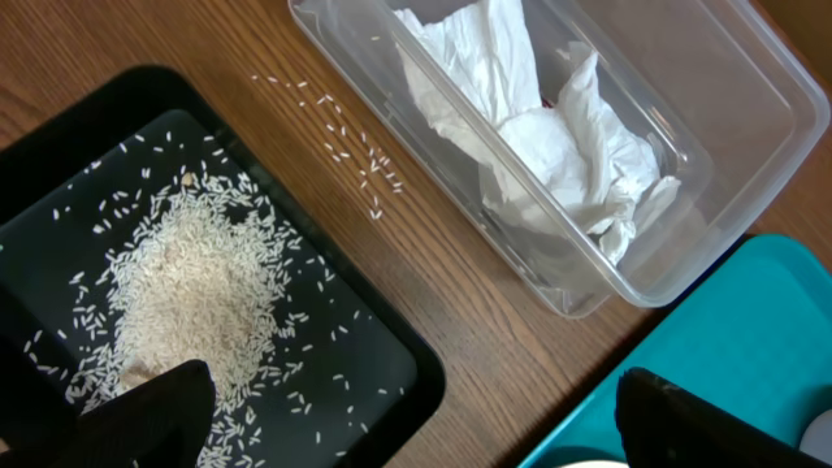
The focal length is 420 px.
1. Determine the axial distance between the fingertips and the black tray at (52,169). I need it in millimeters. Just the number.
186
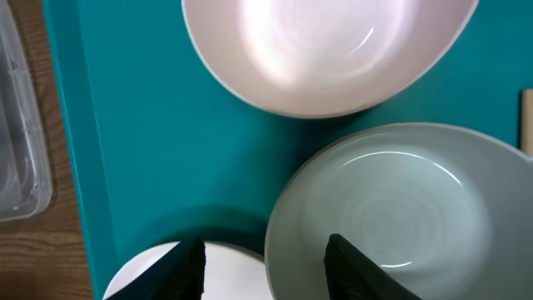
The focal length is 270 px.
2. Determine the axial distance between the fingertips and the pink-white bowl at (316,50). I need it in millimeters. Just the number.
90
